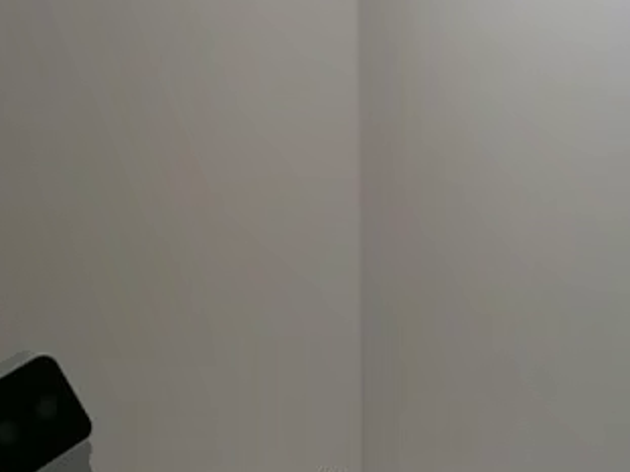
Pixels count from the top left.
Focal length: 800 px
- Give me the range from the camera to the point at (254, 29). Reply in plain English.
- It's 92.2 centimetres away.
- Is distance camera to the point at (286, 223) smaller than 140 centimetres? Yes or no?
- Yes
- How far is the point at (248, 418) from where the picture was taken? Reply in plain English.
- It's about 94.9 centimetres away.
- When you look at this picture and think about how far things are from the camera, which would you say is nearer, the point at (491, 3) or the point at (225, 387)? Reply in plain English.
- The point at (491, 3).
